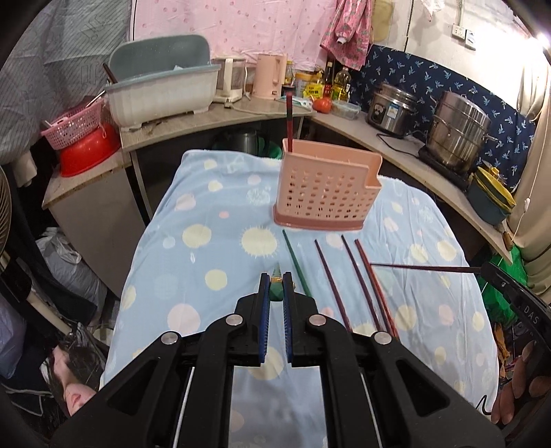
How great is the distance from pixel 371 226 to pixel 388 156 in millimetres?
432

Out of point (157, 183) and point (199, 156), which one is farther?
point (157, 183)

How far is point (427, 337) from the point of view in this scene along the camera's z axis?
0.247 m

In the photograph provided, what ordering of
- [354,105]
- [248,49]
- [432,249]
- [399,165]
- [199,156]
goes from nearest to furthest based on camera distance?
[432,249] < [199,156] < [399,165] < [248,49] < [354,105]

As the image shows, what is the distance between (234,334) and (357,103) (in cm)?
161.3

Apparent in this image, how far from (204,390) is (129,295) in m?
0.295

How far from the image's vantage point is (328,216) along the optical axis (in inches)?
14.94

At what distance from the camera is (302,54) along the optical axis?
101.4 cm

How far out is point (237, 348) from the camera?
0.208 ft

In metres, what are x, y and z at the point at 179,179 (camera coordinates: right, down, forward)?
(-0.222, -0.102, 0.444)

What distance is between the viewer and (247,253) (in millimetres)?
338

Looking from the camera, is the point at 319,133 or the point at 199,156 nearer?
the point at 199,156

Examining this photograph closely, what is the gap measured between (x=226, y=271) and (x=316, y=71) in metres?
1.361

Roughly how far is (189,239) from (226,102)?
66.2cm

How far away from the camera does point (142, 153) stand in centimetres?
59.2

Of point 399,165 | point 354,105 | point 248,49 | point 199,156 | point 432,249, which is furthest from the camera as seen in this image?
point 354,105

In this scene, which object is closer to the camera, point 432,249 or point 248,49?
point 432,249

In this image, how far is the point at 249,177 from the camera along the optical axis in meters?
0.474

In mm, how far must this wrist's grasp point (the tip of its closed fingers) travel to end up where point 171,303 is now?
203

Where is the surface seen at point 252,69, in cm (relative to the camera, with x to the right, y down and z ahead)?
(-12.2, -80.5, 89.2)

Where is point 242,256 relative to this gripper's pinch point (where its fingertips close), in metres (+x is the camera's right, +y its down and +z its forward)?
(-0.052, 0.017, 0.201)

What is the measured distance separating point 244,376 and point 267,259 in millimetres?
183

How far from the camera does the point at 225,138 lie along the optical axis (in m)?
0.901

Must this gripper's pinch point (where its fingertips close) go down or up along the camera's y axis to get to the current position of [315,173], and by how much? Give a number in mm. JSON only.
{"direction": "up", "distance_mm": 111}

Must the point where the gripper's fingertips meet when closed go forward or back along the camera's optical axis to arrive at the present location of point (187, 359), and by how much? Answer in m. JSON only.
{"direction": "back", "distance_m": 0.073}

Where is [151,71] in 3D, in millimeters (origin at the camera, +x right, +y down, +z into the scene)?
(-489, -599, 562)

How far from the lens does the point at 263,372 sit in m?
0.209
